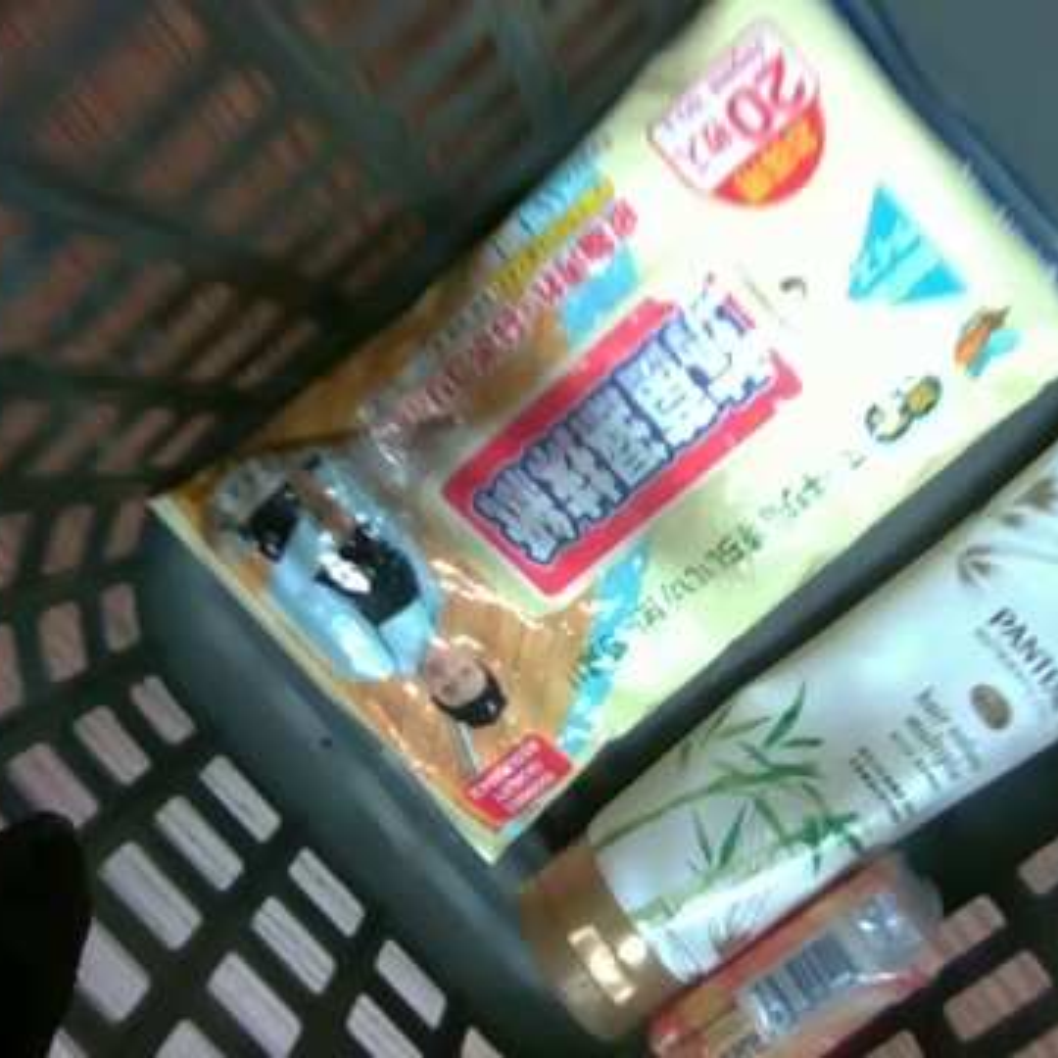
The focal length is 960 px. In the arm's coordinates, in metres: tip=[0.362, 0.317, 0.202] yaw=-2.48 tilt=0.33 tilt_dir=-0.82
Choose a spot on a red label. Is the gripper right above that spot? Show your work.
Red label: pixel (524, 774)
Going straight down, the gripper lands at: (585, 584)
Offset right in the image ~ -0.017 m
Offset up in the image ~ -0.054 m
Image right, in the arm's axes = (cos(yaw), sin(yaw)) = (cos(-2.48), sin(-2.48)) = (-0.789, -0.614)
Image up, in the arm's axes = (-sin(yaw), cos(yaw)) = (0.614, -0.789)
Move = offset right * image right + offset up * image up = -0.017 * (-0.789, -0.614) + (-0.054) * (0.614, -0.789) = (-0.020, 0.053) m
New position = tip + move = (0.362, 0.317) + (-0.020, 0.053) = (0.342, 0.370) m
Distance to move = sqrt((-0.020)**2 + 0.053**2) = 0.057 m
Lined up (within 0.02 m)? 0.057 >= 0.02, so no
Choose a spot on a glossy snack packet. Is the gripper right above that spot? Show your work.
Glossy snack packet: pixel (759, 312)
Going straight down, the gripper lands at: (585, 584)
Offset right in the image ~ 0.041 m
Offset up in the image ~ 0.069 m
Image right, in the arm's axes = (cos(yaw), sin(yaw)) = (cos(-2.48), sin(-2.48)) = (-0.789, -0.614)
Image up, in the arm's axes = (-sin(yaw), cos(yaw)) = (0.614, -0.789)
Move = offset right * image right + offset up * image up = 0.041 * (-0.789, -0.614) + 0.069 * (0.614, -0.789) = (0.010, -0.080) m
New position = tip + move = (0.362, 0.317) + (0.010, -0.080) = (0.372, 0.237) m
Distance to move = sqrt(0.010**2 + (-0.080)**2) = 0.081 m
Lined up (within 0.02 m)? 0.081 >= 0.02, so no
